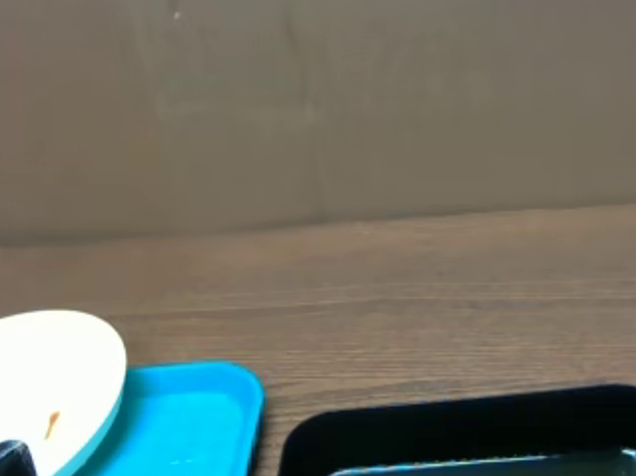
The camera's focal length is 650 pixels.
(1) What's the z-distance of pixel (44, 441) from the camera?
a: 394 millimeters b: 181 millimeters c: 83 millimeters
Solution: a
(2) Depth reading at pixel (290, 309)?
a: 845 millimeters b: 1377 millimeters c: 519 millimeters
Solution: c
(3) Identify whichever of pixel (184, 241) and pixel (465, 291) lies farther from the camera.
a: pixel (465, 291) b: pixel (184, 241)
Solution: b
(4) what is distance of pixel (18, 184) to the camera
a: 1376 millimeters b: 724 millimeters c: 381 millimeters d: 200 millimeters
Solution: b
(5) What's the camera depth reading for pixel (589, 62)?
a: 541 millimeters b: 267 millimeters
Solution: a
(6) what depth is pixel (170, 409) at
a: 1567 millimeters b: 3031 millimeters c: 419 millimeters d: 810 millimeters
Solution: c
